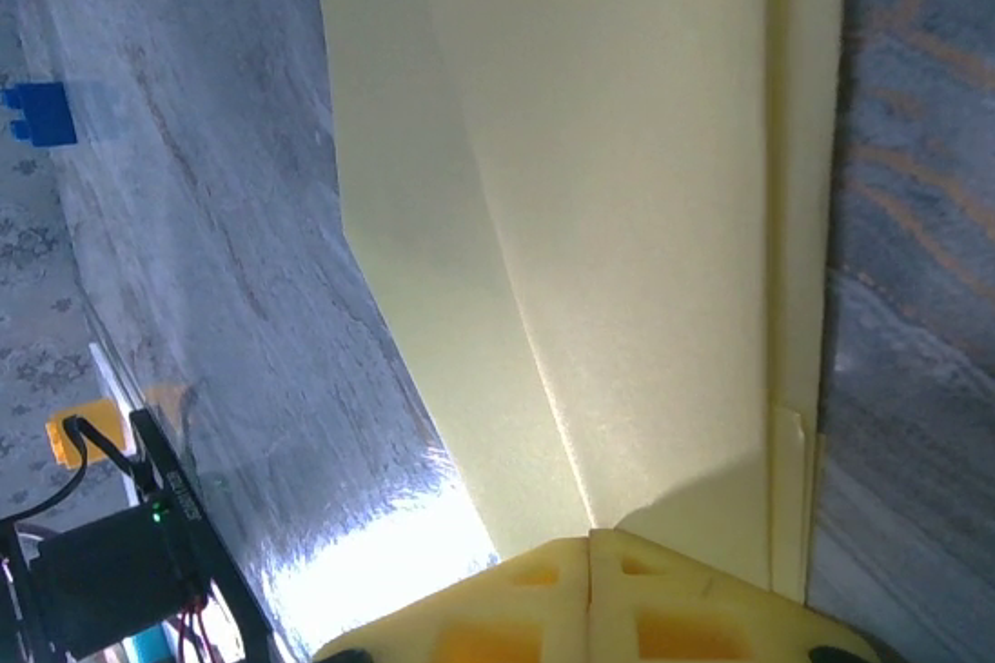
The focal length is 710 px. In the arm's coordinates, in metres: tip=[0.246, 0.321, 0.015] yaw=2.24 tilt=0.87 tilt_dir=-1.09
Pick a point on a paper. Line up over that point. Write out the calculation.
Paper: at (616, 191)
Going straight down, the gripper lands at: (610, 559)
Gap right in the picture ≈ 0.004 m
Gap up in the picture ≈ 0.050 m
Picture right, in the arm's axes = (cos(yaw), sin(yaw)) = (cos(2.24), sin(2.24)) = (-0.620, 0.784)
Picture up, in the arm's axes = (-sin(yaw), cos(yaw)) = (-0.784, -0.620)
Move = gap right × picture right + gap up × picture up = 0.004 × (-0.620, 0.784) + 0.050 × (-0.784, -0.620) = (-0.042, -0.028) m
Goal = tip + move = (0.246, 0.321) + (-0.042, -0.028) = (0.204, 0.293) m
Distance to move = √((-0.042)² + (-0.028)²) = 0.050 m
Already lined up (within 0.02 m)? 0.050 ≥ 0.02, so no
